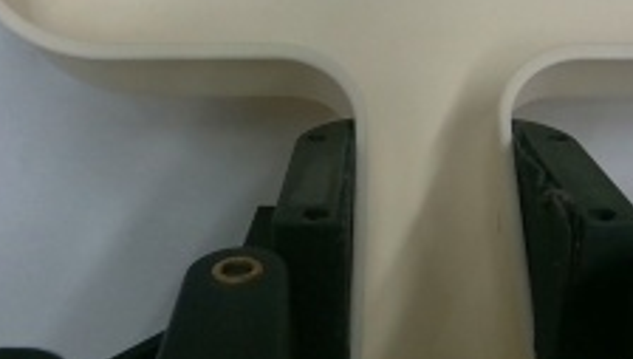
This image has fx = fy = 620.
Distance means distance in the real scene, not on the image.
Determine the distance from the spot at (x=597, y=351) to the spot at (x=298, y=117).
0.090m
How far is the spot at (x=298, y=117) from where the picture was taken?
0.146m
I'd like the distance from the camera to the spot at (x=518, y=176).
0.089m
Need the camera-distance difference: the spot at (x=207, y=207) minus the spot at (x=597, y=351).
0.077m
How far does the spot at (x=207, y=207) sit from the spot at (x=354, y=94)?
0.066m
